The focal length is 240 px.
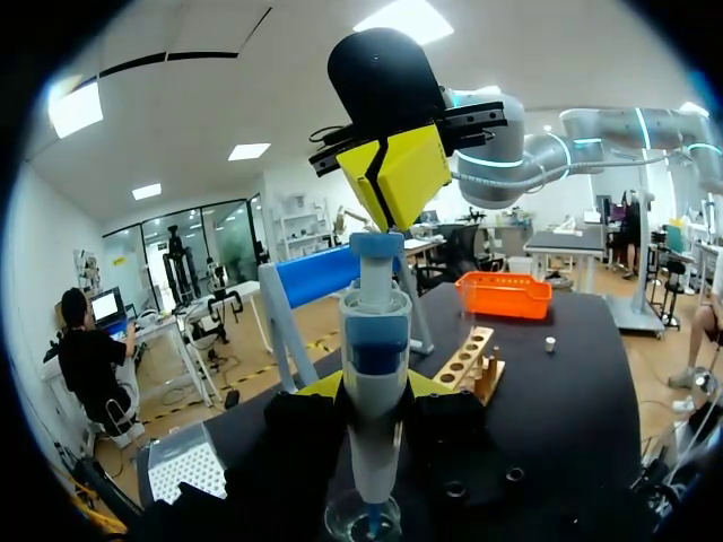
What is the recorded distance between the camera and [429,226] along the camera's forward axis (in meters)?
5.377

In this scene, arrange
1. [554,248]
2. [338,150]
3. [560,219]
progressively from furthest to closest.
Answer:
1. [560,219]
2. [554,248]
3. [338,150]

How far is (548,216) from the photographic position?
3.858m

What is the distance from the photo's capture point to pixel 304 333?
2595 mm

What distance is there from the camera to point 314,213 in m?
5.092

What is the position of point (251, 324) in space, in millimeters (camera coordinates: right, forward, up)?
(-1710, 3060, -602)

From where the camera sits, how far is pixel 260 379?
175.1 centimetres

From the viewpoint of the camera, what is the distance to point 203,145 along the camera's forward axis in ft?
7.518

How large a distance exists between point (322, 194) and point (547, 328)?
220.96 inches

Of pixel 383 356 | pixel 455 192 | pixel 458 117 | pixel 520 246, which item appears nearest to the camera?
pixel 383 356

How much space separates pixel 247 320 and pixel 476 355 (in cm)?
360.5

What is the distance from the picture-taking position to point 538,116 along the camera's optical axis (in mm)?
2398

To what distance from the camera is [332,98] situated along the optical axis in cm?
219.2

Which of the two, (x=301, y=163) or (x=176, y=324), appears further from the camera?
(x=301, y=163)

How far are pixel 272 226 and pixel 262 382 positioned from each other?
3.863 metres

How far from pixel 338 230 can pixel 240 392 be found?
2.396 m

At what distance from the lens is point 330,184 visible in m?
5.516

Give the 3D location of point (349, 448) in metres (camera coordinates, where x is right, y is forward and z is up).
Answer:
(-0.034, 0.296, -0.250)

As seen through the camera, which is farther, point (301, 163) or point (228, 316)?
point (301, 163)

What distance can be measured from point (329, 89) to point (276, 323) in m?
2.719

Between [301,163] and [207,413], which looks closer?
[207,413]

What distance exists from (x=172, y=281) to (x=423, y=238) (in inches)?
122.74

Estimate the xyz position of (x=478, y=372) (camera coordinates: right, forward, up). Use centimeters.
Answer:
(20.3, 40.4, -17.2)
